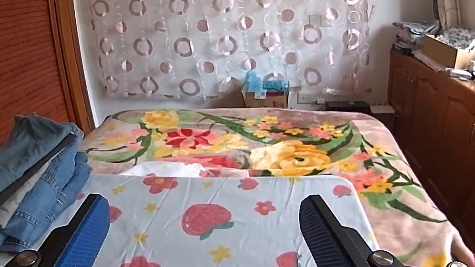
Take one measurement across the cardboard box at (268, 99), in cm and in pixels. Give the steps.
True size ≈ 29.1 cm
Edge pixels: (243, 99), (287, 99)
Size in pixels = 287 − 243 = 44 px
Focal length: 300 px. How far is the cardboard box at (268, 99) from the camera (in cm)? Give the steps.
Depth = focal length × true size / size in pixels = 300 × 29.1 / 44 = 198.4 cm
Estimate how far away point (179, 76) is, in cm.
218.0
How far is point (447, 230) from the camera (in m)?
0.563
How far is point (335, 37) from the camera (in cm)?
185.3
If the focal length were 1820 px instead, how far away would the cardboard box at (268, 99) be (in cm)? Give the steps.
Depth = focal length × true size / size in pixels = 1820 × 29.1 / 44 = 1203.7 cm
